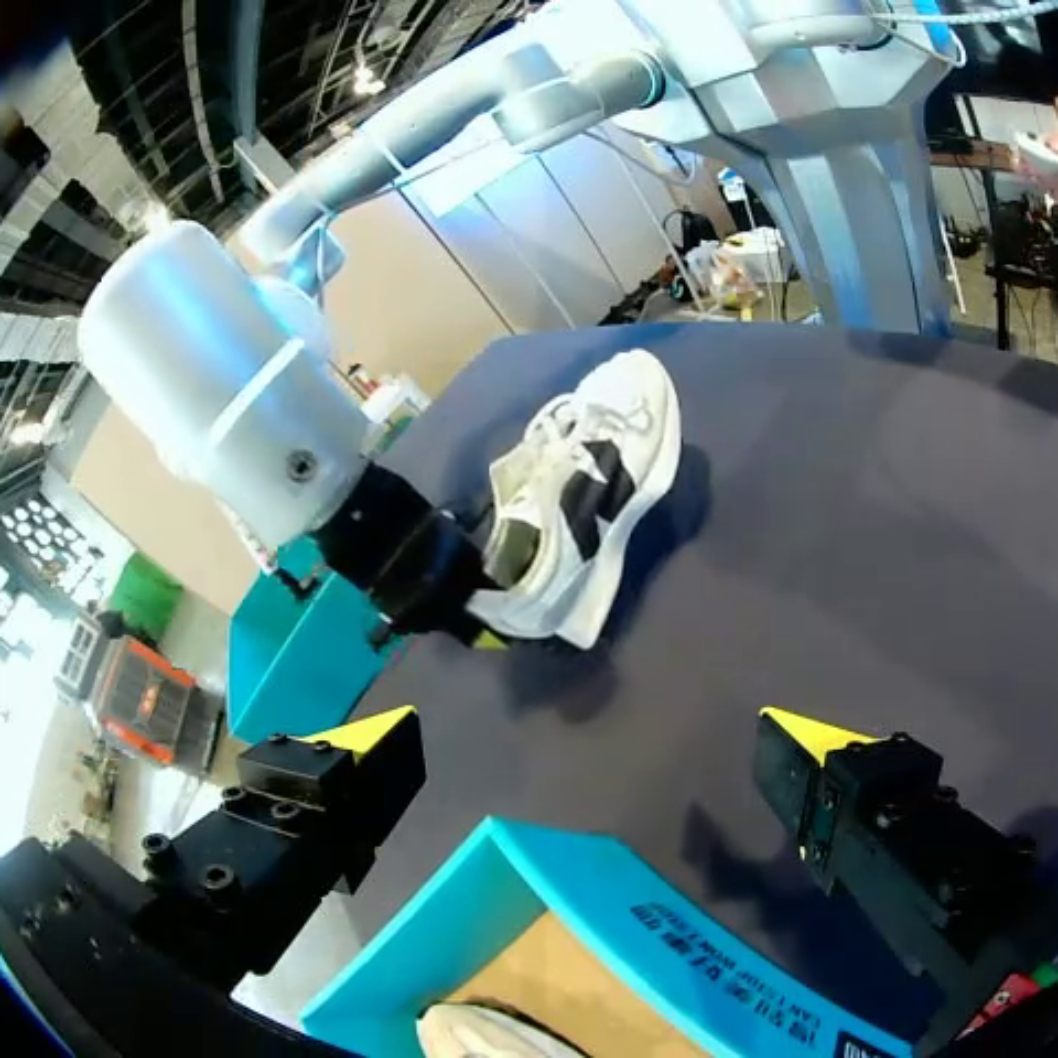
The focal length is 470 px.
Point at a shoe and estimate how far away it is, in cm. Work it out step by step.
Position in the image: (598, 452)
Opposite edges: (500, 457), (635, 522)
Apparent span = √((635 - 500)² + (522 - 457)²) = 150 px
True span ≈ 12.6 cm
Depth = focal length × true span / apparent span = 470 × 12.6 / 150 = 39.5 cm
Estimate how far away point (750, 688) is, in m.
0.33
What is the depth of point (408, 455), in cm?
101.5
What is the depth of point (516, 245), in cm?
218.8
